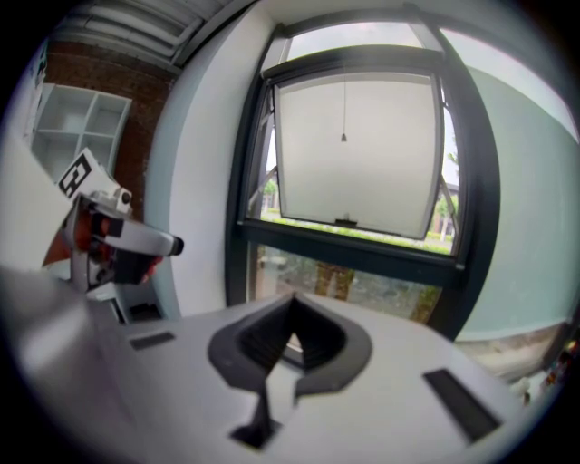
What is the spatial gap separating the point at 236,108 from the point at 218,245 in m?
0.65

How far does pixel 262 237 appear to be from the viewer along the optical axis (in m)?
0.54

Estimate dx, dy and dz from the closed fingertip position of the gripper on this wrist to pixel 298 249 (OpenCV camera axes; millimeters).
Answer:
(24, 22, 367)

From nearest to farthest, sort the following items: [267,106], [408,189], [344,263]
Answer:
[344,263] → [408,189] → [267,106]

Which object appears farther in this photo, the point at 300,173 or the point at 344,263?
the point at 300,173

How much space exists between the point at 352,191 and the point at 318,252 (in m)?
0.39

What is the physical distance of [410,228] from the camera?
539 mm

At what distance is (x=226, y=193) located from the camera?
565 millimetres

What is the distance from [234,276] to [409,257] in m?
0.73

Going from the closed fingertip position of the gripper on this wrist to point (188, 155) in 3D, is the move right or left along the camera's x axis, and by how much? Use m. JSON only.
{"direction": "left", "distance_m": 0.365}

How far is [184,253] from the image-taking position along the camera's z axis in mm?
429

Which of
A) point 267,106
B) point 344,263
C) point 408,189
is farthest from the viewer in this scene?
point 267,106

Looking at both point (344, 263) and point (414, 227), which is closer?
point (344, 263)

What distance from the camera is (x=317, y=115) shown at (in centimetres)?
56.3

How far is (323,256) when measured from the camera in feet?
1.42

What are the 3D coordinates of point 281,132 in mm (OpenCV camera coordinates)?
(-70, -540, 676)

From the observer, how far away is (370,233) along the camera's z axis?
2.072 feet

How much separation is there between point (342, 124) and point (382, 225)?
526 mm

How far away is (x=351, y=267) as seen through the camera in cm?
39.7

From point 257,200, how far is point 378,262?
2.098ft

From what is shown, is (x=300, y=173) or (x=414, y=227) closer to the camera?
(x=414, y=227)

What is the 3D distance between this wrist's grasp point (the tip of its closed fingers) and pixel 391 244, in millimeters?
381

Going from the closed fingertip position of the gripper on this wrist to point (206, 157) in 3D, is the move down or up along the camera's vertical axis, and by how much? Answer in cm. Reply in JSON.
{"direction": "up", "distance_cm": 33.0}

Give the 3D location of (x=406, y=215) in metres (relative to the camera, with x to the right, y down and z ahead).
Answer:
(0.531, -0.062, 0.534)

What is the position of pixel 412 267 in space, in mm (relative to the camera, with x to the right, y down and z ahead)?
(338, 112, 307)

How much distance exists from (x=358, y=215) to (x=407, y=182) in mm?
280

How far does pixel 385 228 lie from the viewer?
1.947ft
